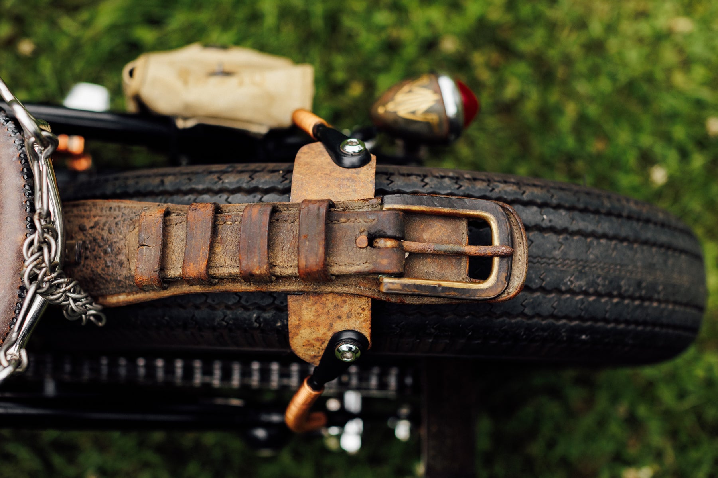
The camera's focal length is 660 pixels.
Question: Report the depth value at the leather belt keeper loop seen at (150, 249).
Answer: 36.3 cm.

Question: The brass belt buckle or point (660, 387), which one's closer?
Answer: The brass belt buckle.

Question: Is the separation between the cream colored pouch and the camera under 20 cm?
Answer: No.

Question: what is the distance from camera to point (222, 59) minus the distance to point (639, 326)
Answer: 9.7 cm.

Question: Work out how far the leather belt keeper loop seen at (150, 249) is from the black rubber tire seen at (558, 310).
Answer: 23.8 cm.

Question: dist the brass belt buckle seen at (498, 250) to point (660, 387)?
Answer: 41.7 cm.

